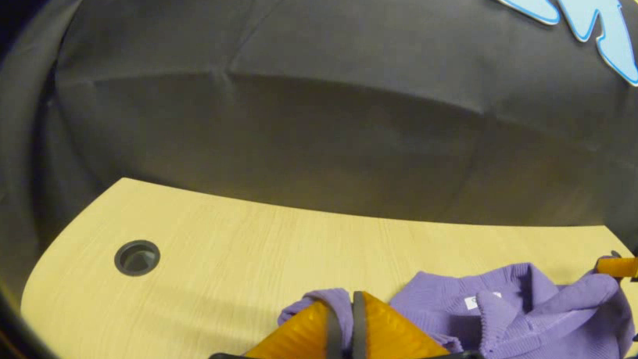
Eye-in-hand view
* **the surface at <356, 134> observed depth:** 0.30 meters.
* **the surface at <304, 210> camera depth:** 0.34 meters.
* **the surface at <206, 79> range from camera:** 0.30 meters.
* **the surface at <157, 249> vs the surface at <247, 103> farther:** The surface at <247, 103>.
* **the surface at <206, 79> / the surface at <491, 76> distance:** 0.38 meters.
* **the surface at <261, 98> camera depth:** 0.30 meters.
